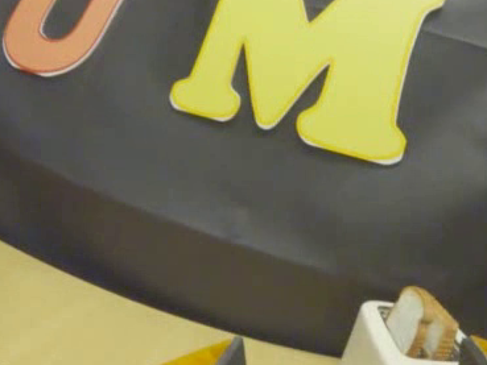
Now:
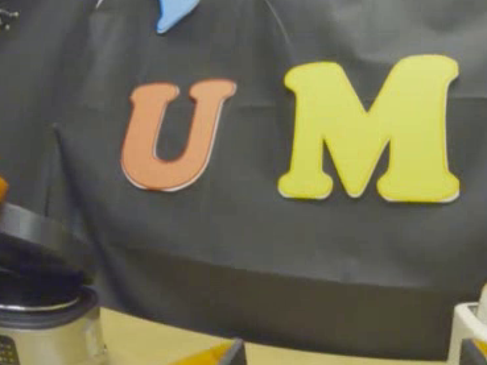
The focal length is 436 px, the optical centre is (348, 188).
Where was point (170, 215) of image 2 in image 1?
[36, 106]
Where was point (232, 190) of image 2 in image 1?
[115, 89]
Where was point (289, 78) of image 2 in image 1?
out of view
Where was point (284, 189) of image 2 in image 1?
[177, 98]
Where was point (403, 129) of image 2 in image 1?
[350, 54]
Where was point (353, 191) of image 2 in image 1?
[263, 121]
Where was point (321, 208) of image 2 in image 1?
[218, 135]
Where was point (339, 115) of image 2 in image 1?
[273, 17]
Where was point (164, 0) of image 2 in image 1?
out of view
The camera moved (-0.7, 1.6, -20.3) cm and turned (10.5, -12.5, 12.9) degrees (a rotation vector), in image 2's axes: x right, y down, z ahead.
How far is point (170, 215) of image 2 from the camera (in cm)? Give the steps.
Same point in image 1: (36, 106)
Lens distortion: too large to triangulate
Estimated depth ≈ 96.1 cm
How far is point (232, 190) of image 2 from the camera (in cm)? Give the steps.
Same point in image 1: (115, 89)
Lens distortion: too large to triangulate
Estimated depth ≈ 91.4 cm
